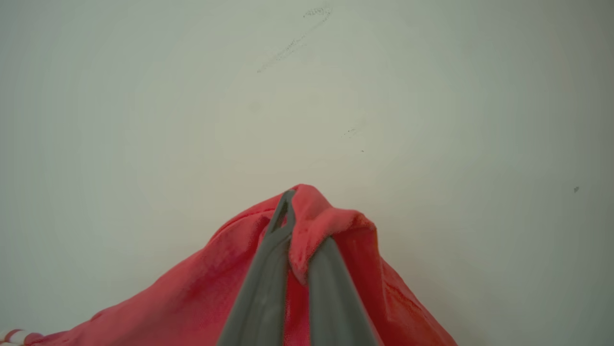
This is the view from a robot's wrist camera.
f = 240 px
Does the surface at <434, 55> sit beyond the 600 mm mark from the camera?
no

depth from camera for the surface at <187, 29>
Reply in plain English.
Approximately 328 mm.

Taking depth into account, what's the distance between the surface at <451, 23> and the surface at <335, 171>? Reply in plain English.
It's about 230 mm.

What is the depth value of the surface at <451, 23>? Reply in plain English.
I'd say 278 mm.

Let me know the depth of the surface at <346, 41>. Reply in plain English.
301 mm or so.

Which object lies further away from the lens, the surface at <335, 171> or the surface at <120, 181>? Reply in plain English.
The surface at <120, 181> lies farther out.

distance camera the surface at <434, 24>
Reply in plain English.
I'd say 280 mm.

